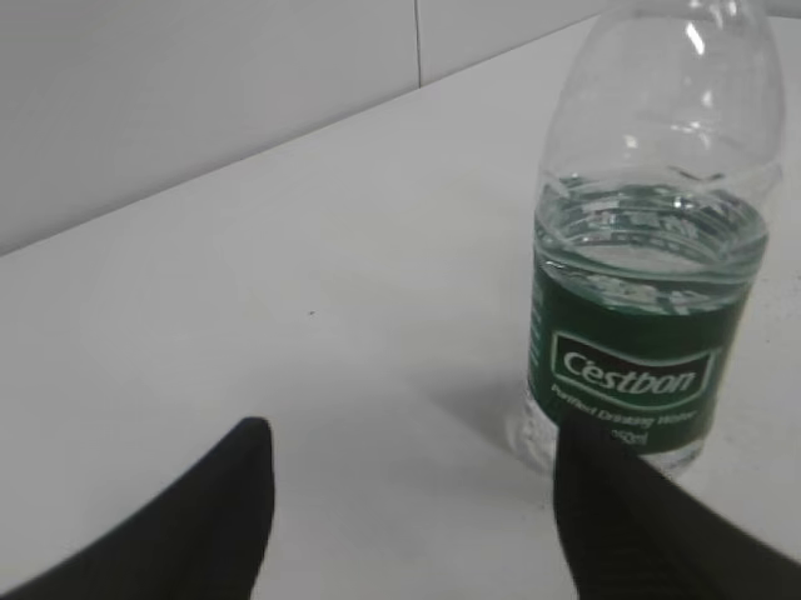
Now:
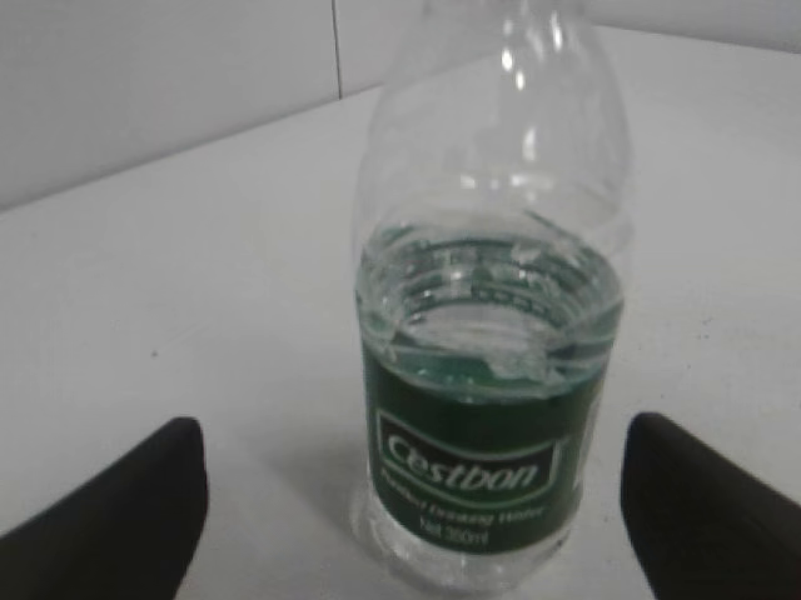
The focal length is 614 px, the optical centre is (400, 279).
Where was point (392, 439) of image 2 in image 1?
[568, 355]
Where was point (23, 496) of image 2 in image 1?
[229, 422]
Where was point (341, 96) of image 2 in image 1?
[420, 85]
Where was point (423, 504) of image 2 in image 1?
[593, 410]
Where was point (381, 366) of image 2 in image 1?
[564, 291]
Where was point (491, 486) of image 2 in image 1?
[655, 391]
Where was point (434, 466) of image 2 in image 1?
[608, 374]
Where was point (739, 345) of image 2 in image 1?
out of view
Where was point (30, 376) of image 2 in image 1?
[208, 332]
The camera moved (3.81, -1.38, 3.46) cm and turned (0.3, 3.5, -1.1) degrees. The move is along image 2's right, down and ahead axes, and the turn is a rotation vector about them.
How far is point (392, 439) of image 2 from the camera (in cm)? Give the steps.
Match in image 1: (568, 355)
Lens distortion: small
With the camera's turn undone = (568, 355) rotated by (-0.3, -3.5, 1.1) degrees = (527, 360)
Parallax in x = 527 − 392 = 135 px
Pixels from centre = 527 − 400 = 127 px
Depth = (focal length × move right − pixels from centre × move ahead) ÷ parallax = (614 × 3.81 − 127 × 3.46) ÷ 135 = (2339.34 − 439.42) ÷ 135 = 1899.92 ÷ 135 = 14.1 cm
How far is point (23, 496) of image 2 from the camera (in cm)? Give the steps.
Match in image 1: (229, 422)
Lens distortion: small
With the camera's turn undone = (229, 422) rotated by (-0.3, -3.5, 1.1) degrees = (185, 424)
Parallax in x = 185 − 23 = 162 px
Pixels from centre = 185 − 400 = -215 px
Depth = (focal length × move right − pixels from centre × move ahead) ÷ parallax = (614 × 3.81 − (-215) × 3.46) ÷ 162 = (2339.34 − (-743.9)) ÷ 162 = 3083.24 ÷ 162 = 19.0 cm
